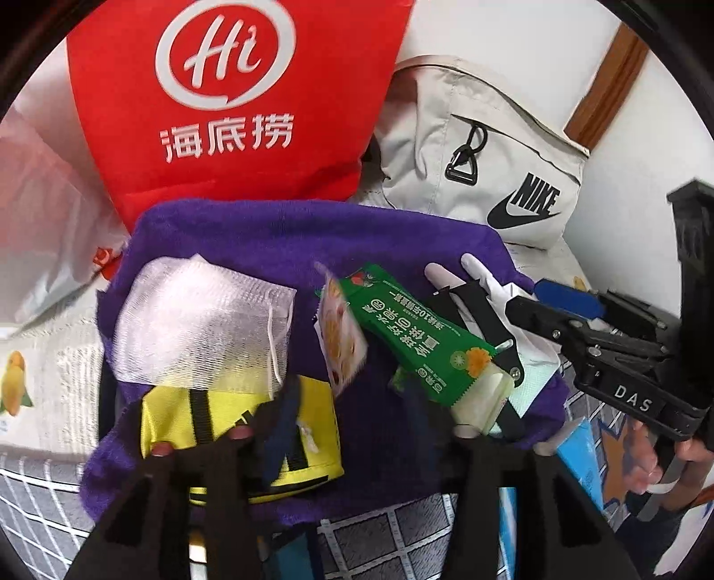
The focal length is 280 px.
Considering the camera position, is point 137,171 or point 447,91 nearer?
point 137,171

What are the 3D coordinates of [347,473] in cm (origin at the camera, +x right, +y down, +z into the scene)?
(-0.3, 9.9, 14.6)

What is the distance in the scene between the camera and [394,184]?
0.850 feet

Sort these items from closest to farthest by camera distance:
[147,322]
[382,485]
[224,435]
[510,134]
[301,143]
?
1. [224,435]
2. [147,322]
3. [382,485]
4. [301,143]
5. [510,134]

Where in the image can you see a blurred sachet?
[341,339]

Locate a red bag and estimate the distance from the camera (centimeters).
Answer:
(241,98), 12.6 centimeters

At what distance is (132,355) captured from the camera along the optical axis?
10.9 centimetres

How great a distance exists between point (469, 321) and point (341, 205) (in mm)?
138

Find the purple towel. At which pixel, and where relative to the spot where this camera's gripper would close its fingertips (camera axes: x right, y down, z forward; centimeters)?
(290,236), offset (-5.0, -9.5, 8.3)

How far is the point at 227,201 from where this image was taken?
0.190 meters

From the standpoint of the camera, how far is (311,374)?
0.571 ft

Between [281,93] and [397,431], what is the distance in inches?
9.26

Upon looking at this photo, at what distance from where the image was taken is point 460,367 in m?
0.156

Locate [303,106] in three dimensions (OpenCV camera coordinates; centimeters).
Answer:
(-3.3, -13.7, 14.6)

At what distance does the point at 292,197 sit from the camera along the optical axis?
21.6 cm

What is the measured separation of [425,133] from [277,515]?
300mm

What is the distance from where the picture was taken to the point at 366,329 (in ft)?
0.637

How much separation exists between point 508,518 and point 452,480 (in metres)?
0.157

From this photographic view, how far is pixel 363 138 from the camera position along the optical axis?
18.6cm

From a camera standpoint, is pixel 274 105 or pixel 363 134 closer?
pixel 274 105
